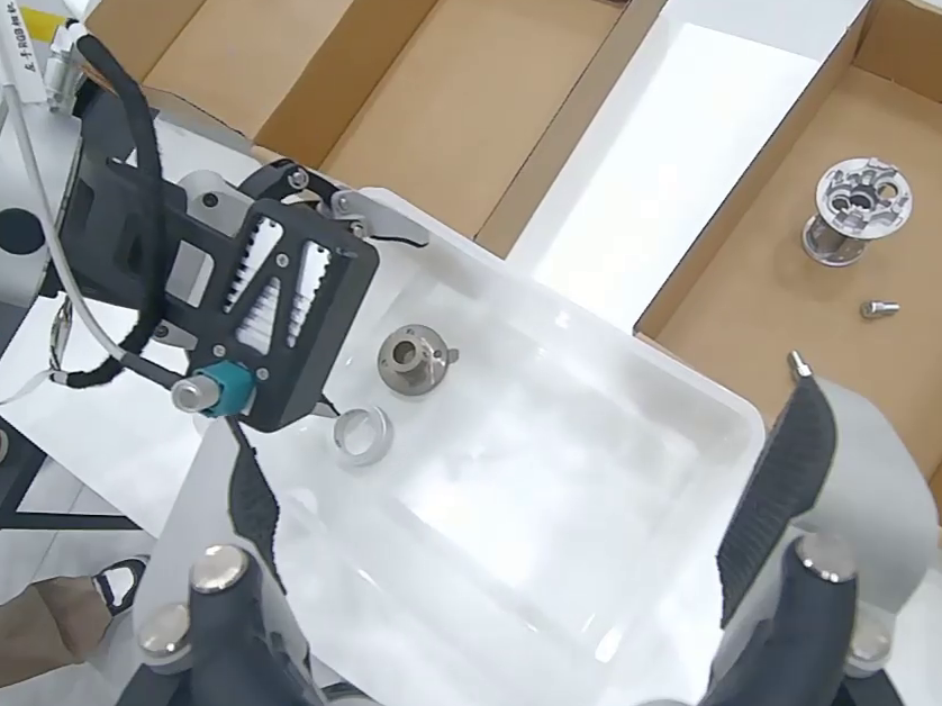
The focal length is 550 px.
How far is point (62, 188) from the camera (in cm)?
17.6
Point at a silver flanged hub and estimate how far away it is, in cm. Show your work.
Position in the image: (862, 199)
Opposite edges: (825, 172), (874, 240)
Apparent size = sqrt((874 - 825)^2 + (240 - 172)^2) = 84 px
Real size: about 5.4 cm
Distance from the camera = focal length * real size / apparent size = 550 * 5.4 / 84 = 35.4 cm
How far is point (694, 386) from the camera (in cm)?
31.7
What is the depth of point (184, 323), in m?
0.172
